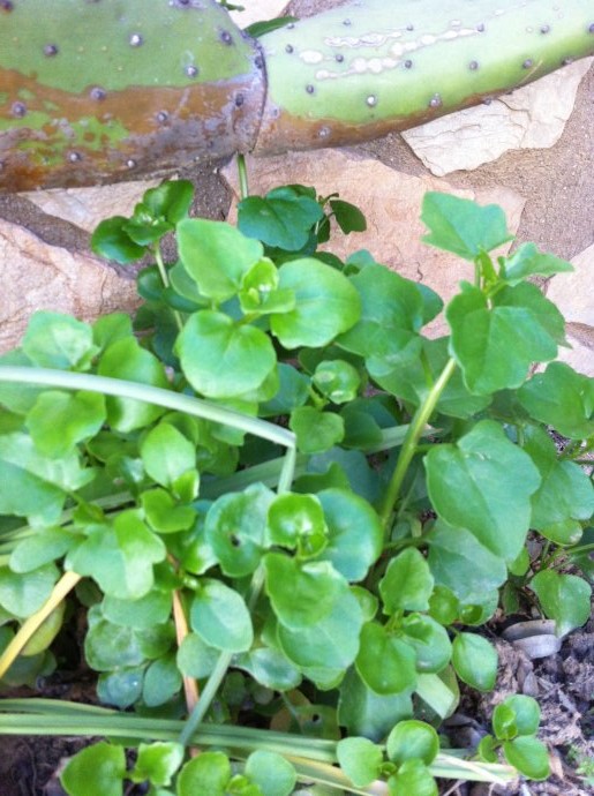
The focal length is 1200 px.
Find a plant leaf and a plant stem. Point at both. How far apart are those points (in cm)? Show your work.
Plant leaf: at (485, 487), depth ≈ 47.7 cm
Plant stem: at (413, 442), depth ≈ 51.1 cm
Difference in the image plane ≈ 3.0 cm
Depth difference = 51.1 − 47.7 = 3.4 cm
Distance = √(difference in the image plane² + depth difference²) = √(3.0² + 3.4²) = 4.5 cm
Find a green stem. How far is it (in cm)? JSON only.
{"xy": [250, 605], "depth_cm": 49.7}
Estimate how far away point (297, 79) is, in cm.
62.0
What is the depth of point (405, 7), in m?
0.646
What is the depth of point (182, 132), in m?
0.606
